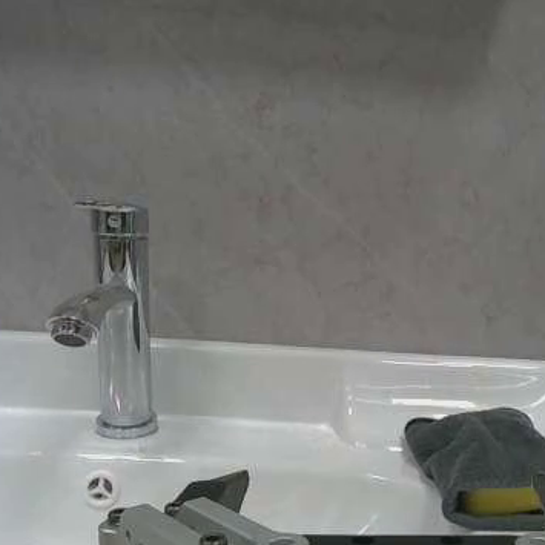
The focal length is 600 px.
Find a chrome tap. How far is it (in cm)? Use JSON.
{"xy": [109, 310], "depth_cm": 44.0}
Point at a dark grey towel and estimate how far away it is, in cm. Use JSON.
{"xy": [487, 449], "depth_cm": 42.5}
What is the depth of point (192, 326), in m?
0.573
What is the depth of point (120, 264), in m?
0.470
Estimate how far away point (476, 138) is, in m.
0.553
